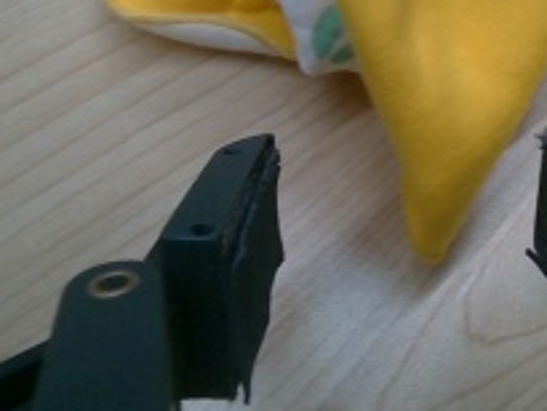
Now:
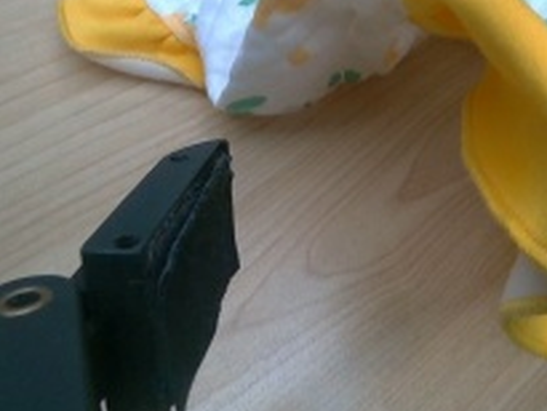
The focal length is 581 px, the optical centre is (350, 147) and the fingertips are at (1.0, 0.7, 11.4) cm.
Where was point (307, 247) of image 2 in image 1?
[466, 294]
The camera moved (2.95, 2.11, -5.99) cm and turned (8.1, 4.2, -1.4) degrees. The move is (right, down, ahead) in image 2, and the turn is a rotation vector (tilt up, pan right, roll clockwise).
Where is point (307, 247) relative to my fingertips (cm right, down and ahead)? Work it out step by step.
Same point in image 1: (466, 294)
Lens distortion: small
With the camera's turn undone = (466, 294) rotated by (-8.1, -4.2, 1.4) degrees = (422, 385)
Parallax in y = 385 - 247 = 138 px
Pixels from centre = 385 - 147 = 238 px
Depth = (focal length * move down - pixels from centre * move ahead) / parallax = (581 * 2.11 - 238 * (-5.99)) / 138 = (1225.91 - (-1425.62)) / 138 = 2651.53 / 138 = 19.2 cm
Right of the camera = (x - centre x) * depth / focal length = (307 - 350) * 19.2 / 581 = -1.4 cm
Down from the camera = (y - centre y) * depth / focal length = (247 - 147) * 19.2 / 581 = 3.3 cm
Offset = (right, down, depth) - fingertips = (-1.4, 3.3, 19.2) - (1.0, 0.7, 11.4) = (-2.4, 2.6, 7.8) cm
Would closing now pinch that exact spot? no
